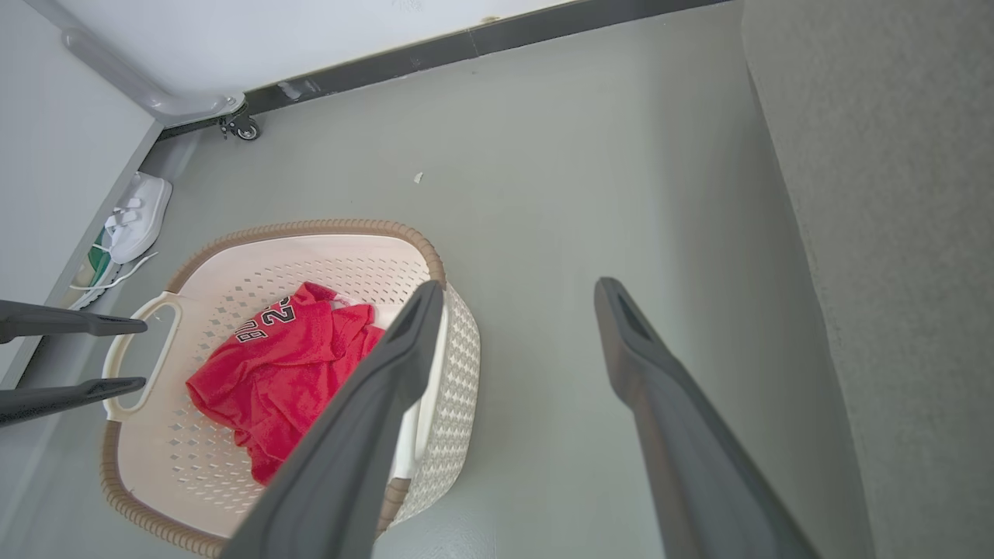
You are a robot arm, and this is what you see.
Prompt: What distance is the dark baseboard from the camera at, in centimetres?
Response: around 62.3 cm

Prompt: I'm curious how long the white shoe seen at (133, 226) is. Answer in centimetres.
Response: around 16.8 cm

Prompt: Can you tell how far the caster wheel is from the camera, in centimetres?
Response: around 67.4 cm

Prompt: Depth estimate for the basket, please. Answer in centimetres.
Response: around 29.5 cm

